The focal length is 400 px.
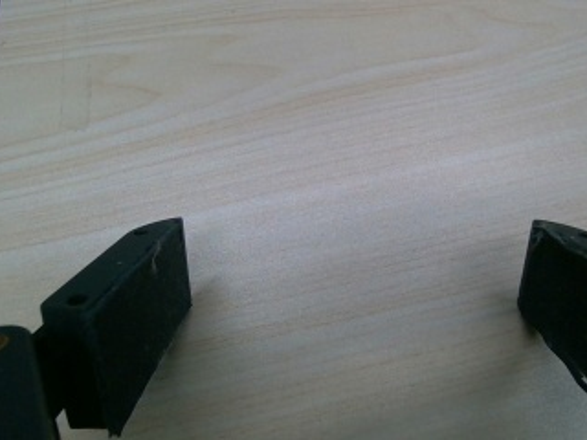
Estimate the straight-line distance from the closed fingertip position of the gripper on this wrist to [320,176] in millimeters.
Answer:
25

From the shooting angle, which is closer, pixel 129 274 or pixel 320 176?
pixel 129 274

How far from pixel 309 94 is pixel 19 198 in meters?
0.099

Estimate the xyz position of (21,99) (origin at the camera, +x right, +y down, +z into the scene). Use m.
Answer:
(-0.095, -0.042, 0.144)

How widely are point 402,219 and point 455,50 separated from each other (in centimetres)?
7.4

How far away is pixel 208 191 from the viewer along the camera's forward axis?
12.5 centimetres

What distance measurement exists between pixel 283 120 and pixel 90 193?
65 mm

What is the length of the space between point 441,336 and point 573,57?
0.380 feet

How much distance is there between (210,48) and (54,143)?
0.208 ft

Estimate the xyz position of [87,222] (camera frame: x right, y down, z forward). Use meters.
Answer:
(-0.062, 0.001, 0.124)

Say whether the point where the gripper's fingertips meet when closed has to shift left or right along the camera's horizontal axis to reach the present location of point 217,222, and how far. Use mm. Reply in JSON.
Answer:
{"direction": "left", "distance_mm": 40}

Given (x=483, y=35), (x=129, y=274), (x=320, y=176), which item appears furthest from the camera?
(x=483, y=35)

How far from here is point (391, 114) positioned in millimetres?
132

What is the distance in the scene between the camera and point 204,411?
0.329ft

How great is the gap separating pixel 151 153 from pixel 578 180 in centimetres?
13.6

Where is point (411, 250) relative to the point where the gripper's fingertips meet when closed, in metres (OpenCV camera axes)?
(0.016, 0.002, 0.000)

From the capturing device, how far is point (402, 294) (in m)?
0.107

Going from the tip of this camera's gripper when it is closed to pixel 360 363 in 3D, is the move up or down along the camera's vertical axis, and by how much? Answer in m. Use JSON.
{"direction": "down", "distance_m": 0.031}

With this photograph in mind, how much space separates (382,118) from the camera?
132 millimetres

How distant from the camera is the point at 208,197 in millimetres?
125

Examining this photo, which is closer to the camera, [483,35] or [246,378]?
[246,378]

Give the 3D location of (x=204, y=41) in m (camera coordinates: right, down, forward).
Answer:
(-0.033, -0.068, 0.152)

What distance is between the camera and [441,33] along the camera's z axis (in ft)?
0.482

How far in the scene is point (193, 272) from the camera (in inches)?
4.54

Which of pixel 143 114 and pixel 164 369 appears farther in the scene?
pixel 143 114

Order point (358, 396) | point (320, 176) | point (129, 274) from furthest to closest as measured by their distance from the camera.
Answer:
point (320, 176), point (358, 396), point (129, 274)

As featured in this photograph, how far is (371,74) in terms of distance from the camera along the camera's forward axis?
0.460 feet
